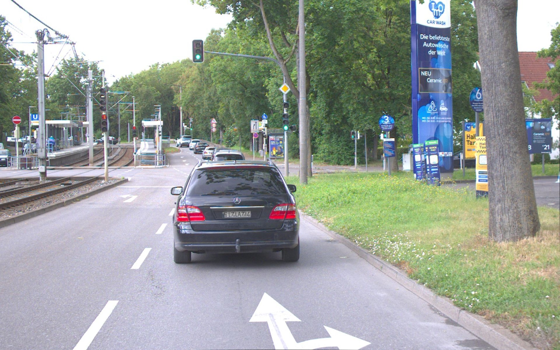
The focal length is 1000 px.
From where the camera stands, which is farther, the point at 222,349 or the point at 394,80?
the point at 394,80

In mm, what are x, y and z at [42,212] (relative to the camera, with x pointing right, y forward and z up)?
(-5744, 24379, -1004)

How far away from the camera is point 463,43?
43759 millimetres

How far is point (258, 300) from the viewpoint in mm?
10820

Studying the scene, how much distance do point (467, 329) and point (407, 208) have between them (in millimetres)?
12040

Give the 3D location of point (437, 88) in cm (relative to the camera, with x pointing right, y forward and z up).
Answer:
(639, 4020, 331)

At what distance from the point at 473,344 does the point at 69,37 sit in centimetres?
4465

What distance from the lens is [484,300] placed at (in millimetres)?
9301

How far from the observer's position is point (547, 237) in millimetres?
12735

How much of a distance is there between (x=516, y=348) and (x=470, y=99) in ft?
129

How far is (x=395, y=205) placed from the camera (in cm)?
2139

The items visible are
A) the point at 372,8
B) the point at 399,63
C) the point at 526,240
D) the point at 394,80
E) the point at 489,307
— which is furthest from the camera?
the point at 394,80

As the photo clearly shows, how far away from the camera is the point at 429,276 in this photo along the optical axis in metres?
11.1

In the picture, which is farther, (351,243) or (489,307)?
(351,243)

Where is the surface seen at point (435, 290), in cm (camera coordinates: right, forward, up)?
(165, 1054, -125)

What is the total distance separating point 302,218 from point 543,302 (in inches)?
184

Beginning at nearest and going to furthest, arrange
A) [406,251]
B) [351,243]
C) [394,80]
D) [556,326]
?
[556,326] → [406,251] → [351,243] → [394,80]

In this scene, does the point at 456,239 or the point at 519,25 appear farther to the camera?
the point at 456,239

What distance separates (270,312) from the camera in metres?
9.92

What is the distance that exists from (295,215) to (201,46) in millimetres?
33639

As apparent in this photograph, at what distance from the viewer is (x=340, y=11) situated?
39.5 metres

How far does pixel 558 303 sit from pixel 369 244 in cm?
689

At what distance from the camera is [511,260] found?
11.8m
